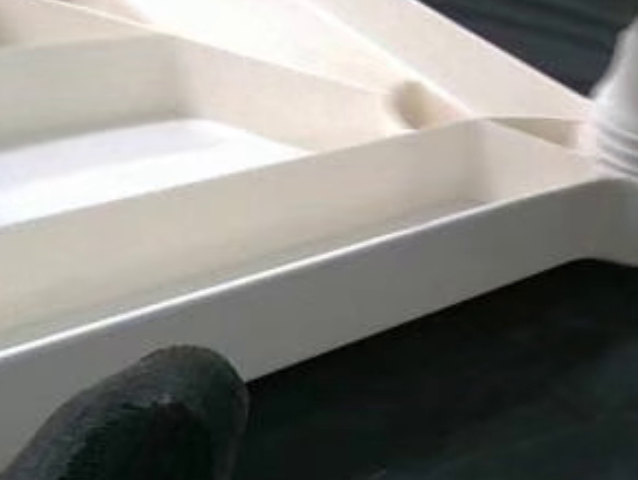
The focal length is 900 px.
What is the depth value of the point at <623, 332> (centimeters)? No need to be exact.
26 cm.

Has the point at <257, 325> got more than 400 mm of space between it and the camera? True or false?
False.

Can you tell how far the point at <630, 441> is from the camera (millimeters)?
218 mm.

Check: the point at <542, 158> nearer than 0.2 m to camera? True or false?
False.

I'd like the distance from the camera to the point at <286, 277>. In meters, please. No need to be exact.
0.21 m.

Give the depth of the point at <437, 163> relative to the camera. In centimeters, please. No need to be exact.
29 cm.

